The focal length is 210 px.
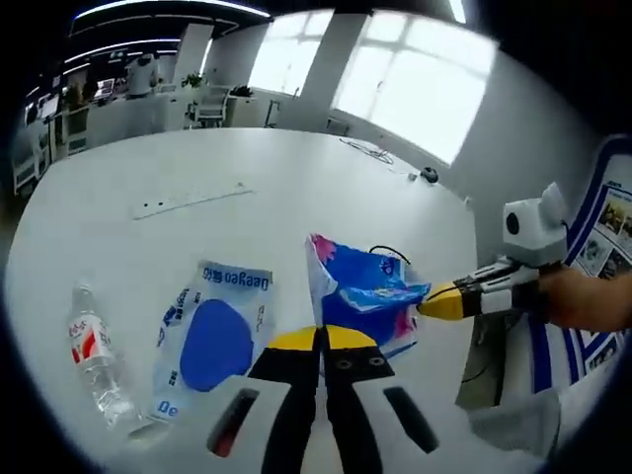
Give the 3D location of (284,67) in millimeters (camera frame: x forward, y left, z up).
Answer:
(2741, 650, 2945)

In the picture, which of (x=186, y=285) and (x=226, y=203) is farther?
(x=226, y=203)

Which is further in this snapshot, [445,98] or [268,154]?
[445,98]

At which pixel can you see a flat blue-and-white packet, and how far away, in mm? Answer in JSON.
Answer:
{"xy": [209, 341], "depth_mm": 176}

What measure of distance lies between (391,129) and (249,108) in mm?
2192

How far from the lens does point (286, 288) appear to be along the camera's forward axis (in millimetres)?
281

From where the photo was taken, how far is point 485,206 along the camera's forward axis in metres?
1.648

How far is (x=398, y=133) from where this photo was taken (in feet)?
6.862

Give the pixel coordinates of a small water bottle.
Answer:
[97,358]

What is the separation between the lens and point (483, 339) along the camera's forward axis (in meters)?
1.209

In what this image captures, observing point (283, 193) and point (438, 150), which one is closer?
point (283, 193)

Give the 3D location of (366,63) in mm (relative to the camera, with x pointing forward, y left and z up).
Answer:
(1958, -580, 2208)

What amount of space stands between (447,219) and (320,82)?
271.0cm

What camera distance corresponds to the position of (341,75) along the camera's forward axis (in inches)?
85.85

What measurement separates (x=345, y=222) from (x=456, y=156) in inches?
78.16

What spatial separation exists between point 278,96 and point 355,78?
4.728ft

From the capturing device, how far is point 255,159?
604mm

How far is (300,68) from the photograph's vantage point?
8.466 feet

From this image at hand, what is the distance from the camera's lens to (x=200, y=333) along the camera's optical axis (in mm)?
178
